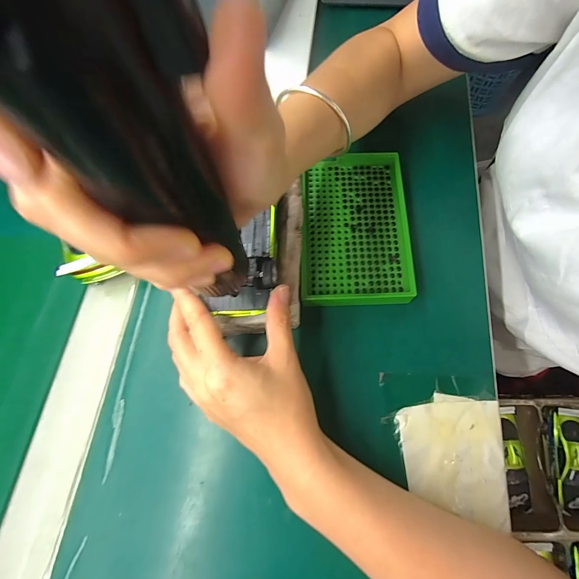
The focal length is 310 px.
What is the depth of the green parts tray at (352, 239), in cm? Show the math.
Edges: (359, 153), (359, 305)
Physical size ≈ 13.3 cm
Size in the image = 305 - 153 = 152 px
Distance from the camera = focal length * physical size / size in the image = 310 * 13.3 / 152 = 27.1 cm
